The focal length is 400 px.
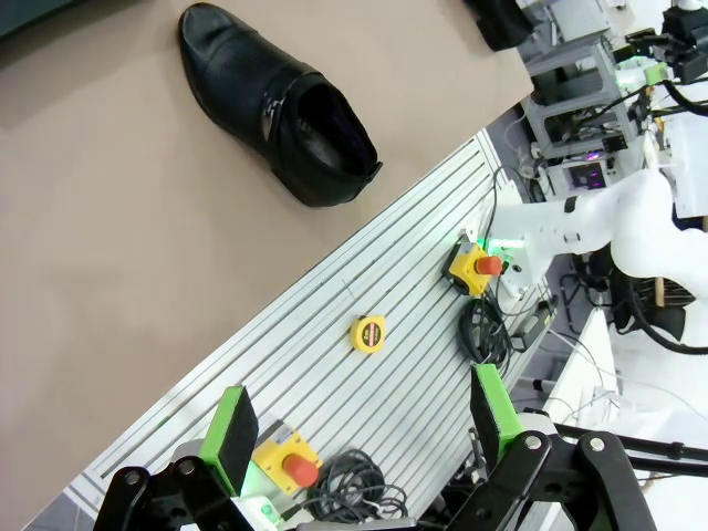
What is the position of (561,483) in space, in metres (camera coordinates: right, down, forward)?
(0.055, 0.056, 0.087)

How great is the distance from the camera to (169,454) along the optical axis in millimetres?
470

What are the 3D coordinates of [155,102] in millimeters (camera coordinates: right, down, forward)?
(-198, -169, 342)

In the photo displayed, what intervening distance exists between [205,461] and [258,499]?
49.9 centimetres

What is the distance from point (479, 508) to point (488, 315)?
0.796m

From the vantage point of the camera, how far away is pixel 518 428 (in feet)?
0.337

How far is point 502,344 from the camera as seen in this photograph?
33.33 inches

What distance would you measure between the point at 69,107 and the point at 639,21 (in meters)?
3.310

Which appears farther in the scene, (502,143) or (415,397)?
(502,143)

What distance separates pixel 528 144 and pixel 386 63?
7.645 feet

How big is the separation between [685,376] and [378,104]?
275.0cm

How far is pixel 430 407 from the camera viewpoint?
2.484ft

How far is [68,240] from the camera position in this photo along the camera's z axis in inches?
11.68

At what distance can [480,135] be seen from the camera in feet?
2.829

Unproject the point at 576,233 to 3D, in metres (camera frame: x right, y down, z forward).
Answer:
(0.421, -0.073, 0.683)

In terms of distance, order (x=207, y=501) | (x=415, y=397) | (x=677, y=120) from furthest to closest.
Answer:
1. (x=677, y=120)
2. (x=415, y=397)
3. (x=207, y=501)

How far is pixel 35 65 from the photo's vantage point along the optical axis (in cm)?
26.1

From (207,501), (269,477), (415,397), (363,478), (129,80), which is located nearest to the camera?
(207,501)

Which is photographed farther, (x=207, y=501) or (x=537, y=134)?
(x=537, y=134)

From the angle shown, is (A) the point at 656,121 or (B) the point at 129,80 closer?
(B) the point at 129,80

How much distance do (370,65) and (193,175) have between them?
0.293 meters

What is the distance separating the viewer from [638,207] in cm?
56.0

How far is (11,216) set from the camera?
0.262 metres
